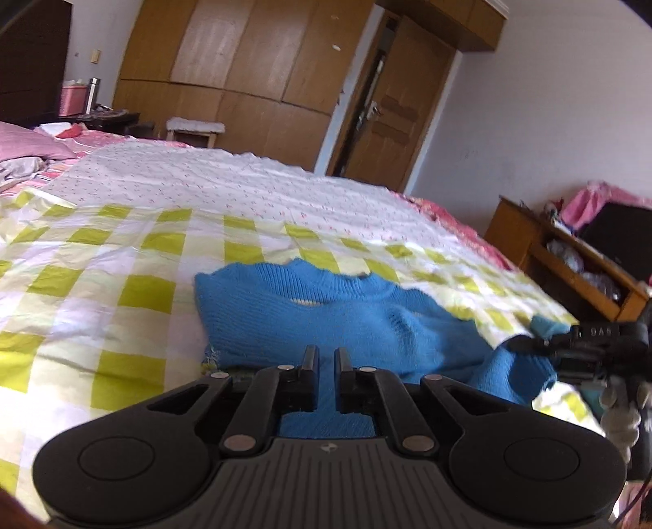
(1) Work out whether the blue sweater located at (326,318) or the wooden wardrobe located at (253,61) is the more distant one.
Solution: wooden wardrobe
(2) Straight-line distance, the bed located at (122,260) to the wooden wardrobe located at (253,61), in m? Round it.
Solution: 2.1
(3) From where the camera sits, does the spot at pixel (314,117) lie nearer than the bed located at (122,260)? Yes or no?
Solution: No.
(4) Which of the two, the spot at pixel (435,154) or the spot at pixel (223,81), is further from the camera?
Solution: spot at pixel (435,154)
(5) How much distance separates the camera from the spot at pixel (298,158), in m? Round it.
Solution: 2.2
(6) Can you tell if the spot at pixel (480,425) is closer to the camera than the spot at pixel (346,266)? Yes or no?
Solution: Yes.
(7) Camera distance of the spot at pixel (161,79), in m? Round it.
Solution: 1.5
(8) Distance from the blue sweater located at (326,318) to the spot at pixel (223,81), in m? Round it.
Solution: 2.2
